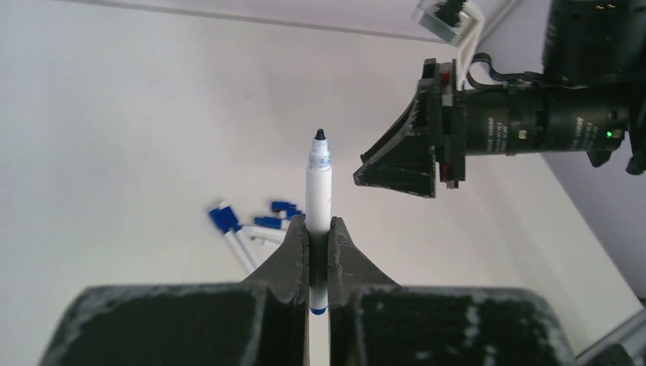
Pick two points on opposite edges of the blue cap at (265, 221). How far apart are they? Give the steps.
Real size ≈ 3.4 cm
Endpoints: (254, 220), (281, 224)
Size in the image = √((281 - 254)² + (224 - 220)²) = 27 px
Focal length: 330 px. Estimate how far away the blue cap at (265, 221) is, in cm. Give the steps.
Depth = focal length · real size / size in the image = 330 · 3.4 / 27 = 41.6 cm
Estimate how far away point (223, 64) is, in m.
0.52
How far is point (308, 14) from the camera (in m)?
0.66
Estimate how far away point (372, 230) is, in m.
0.48
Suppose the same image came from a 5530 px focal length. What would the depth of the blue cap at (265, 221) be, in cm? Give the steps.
Depth = focal length · real size / size in the image = 5530 · 3.4 / 27 = 696.4 cm
